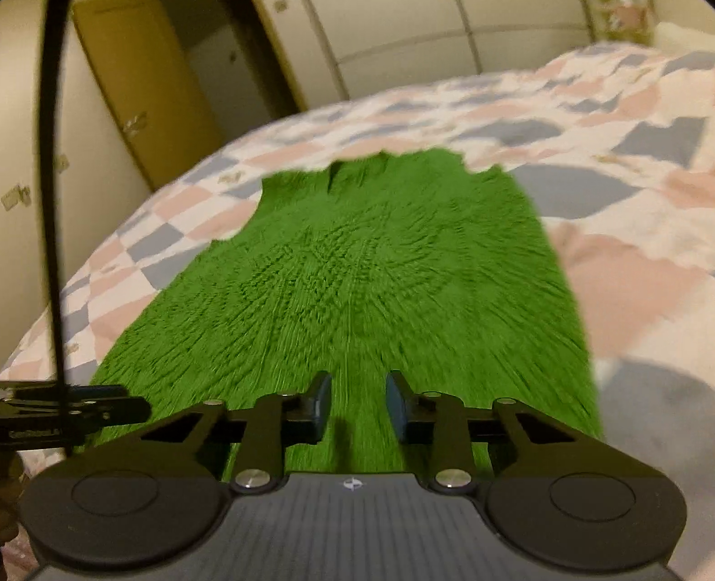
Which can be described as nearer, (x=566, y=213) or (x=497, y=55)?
(x=566, y=213)

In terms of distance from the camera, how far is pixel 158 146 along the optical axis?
1811 mm

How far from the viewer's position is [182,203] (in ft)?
2.391

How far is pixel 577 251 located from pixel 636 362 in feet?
0.367

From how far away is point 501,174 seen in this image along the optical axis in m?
0.296

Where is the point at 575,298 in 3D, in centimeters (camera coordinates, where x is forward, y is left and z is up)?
(18.5, -14.1, -0.4)

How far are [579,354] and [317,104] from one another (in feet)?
7.786

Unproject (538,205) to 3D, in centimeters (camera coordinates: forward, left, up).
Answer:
(26.6, -16.3, 7.8)

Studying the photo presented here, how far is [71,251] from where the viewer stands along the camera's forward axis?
135.1 centimetres

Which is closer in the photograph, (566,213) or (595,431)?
(595,431)

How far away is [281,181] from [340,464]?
1.522ft

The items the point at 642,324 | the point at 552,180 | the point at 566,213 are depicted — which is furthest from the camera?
the point at 552,180

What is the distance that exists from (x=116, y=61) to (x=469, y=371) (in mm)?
2549

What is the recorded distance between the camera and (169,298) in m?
0.316

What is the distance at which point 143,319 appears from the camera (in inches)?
11.76

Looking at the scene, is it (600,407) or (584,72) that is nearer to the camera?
(600,407)

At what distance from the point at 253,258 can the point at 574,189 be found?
32.2 centimetres

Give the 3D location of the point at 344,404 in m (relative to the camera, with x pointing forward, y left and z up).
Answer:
(0.172, 0.007, -0.060)

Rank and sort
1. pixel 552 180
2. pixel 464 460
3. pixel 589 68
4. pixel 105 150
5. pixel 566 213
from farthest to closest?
1. pixel 105 150
2. pixel 589 68
3. pixel 552 180
4. pixel 566 213
5. pixel 464 460

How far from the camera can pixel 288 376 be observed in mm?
200

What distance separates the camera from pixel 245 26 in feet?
8.694

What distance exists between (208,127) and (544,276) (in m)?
2.720

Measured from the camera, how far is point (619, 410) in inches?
4.58
